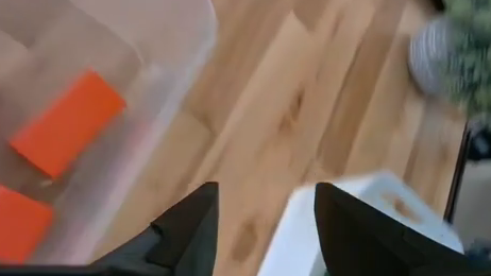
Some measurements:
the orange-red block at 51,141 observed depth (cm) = 17.2
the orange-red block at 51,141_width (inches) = 1.0
